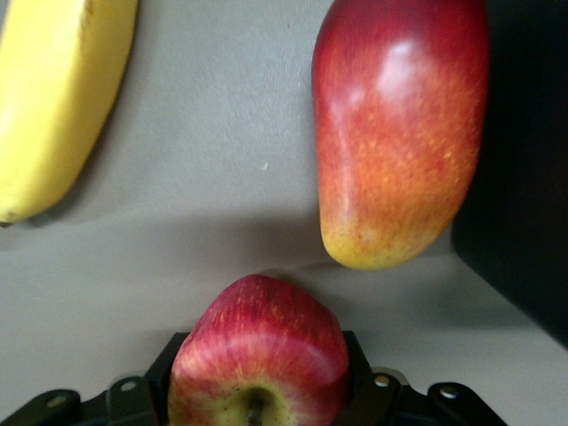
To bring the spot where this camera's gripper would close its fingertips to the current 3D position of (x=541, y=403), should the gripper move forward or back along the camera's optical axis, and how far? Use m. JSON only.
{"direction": "forward", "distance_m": 0.019}

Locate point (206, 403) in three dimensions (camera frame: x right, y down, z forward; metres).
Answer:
(-0.029, 0.066, 0.121)

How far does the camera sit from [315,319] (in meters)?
0.141

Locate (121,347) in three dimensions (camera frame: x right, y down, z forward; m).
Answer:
(-0.089, 0.070, 0.183)

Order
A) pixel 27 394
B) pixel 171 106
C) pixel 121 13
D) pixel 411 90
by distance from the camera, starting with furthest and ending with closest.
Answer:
pixel 27 394
pixel 171 106
pixel 121 13
pixel 411 90

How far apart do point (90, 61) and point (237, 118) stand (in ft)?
0.206

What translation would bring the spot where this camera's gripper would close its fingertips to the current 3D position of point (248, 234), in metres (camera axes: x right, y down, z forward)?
(-0.009, -0.053, 0.008)

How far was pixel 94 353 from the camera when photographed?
184 mm

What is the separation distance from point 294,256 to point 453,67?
106 millimetres

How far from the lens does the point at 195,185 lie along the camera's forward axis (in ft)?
0.553

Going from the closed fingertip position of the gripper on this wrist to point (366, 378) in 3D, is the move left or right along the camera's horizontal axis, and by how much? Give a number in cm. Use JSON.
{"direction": "right", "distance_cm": 3.7}

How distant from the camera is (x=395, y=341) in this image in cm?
18.0

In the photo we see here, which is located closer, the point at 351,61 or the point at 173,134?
the point at 351,61

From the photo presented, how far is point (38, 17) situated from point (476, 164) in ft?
0.549

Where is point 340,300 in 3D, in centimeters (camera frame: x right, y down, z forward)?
(2.8, 4.3, 17.7)

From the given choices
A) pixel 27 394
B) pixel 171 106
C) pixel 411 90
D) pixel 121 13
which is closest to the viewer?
pixel 411 90

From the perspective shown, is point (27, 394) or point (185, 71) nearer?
point (185, 71)

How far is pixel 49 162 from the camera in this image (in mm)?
140

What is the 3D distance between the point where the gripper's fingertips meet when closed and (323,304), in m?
0.036

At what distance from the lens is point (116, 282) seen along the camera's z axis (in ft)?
0.581

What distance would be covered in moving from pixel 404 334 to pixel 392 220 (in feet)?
0.281

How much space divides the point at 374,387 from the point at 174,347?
80 millimetres

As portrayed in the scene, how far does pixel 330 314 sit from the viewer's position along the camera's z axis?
16.6 cm

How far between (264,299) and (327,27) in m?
0.107

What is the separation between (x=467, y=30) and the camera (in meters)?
0.106

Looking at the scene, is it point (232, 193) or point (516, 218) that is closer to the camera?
point (516, 218)

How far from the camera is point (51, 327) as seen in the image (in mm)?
182
